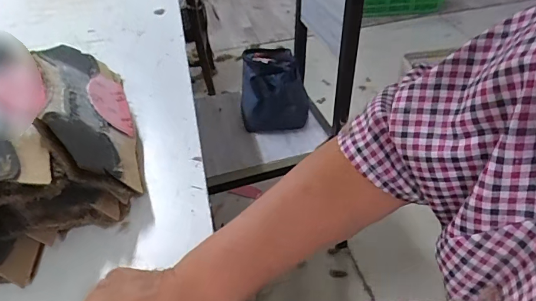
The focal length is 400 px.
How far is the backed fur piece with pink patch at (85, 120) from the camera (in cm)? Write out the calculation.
Edges: (31, 52), (141, 193)
True size ≈ 23.9 cm
Size in the image = √((141 - 31)² + (193 - 52)²) = 179 px
Depth = focal length · true size / size in the image = 400 · 23.9 / 179 = 53.4 cm
